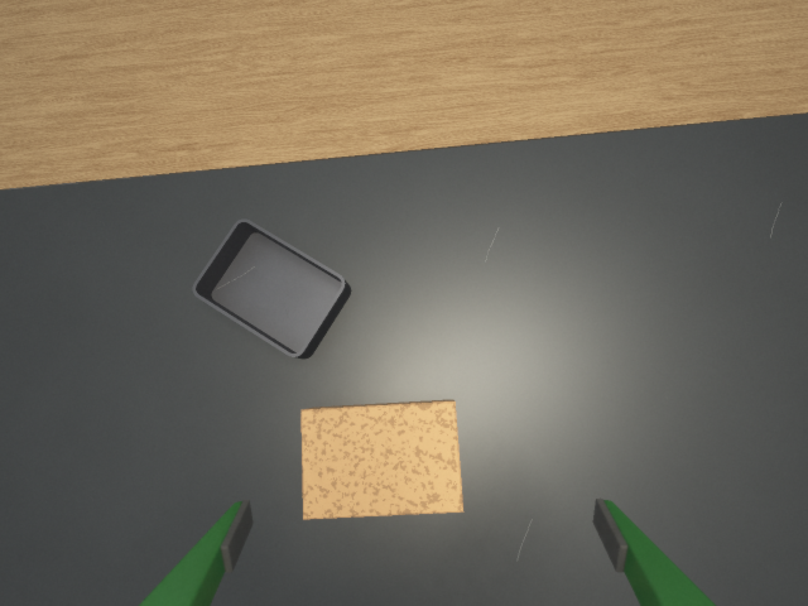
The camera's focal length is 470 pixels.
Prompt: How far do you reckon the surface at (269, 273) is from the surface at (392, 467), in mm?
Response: 124 mm

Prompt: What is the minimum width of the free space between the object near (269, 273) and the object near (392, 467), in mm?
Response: 26 mm

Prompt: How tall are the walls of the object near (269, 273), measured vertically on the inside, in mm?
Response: 18 mm

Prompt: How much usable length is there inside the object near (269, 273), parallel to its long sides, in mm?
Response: 65 mm

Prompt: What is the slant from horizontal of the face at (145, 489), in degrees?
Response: 0°

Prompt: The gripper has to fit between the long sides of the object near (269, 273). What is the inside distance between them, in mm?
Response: 45 mm

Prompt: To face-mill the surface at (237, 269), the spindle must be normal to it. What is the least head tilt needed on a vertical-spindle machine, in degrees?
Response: 1°

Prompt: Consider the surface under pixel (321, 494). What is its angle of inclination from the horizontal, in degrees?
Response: 0°

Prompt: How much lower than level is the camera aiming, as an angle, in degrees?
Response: 80°

